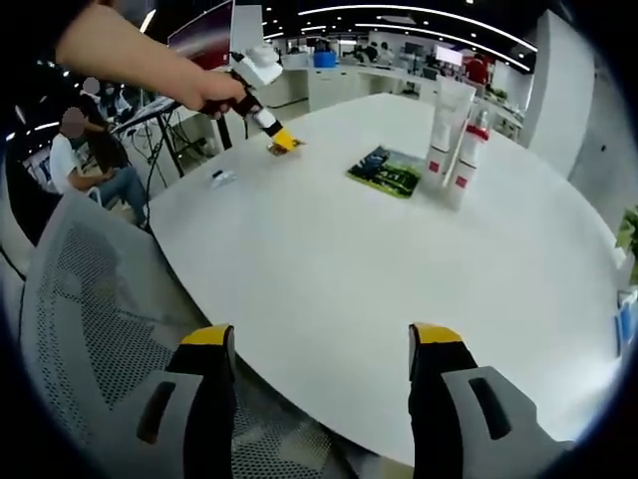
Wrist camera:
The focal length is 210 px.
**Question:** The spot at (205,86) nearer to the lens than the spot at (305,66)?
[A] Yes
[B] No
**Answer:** [A]

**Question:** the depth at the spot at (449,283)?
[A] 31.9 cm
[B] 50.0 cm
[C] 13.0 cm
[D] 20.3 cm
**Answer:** [D]

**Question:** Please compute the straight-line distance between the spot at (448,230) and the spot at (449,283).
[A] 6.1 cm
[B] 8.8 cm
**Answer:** [B]

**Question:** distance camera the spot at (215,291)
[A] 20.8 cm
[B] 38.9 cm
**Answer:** [A]

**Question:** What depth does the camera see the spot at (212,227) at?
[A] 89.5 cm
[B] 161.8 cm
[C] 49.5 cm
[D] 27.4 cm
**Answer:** [D]

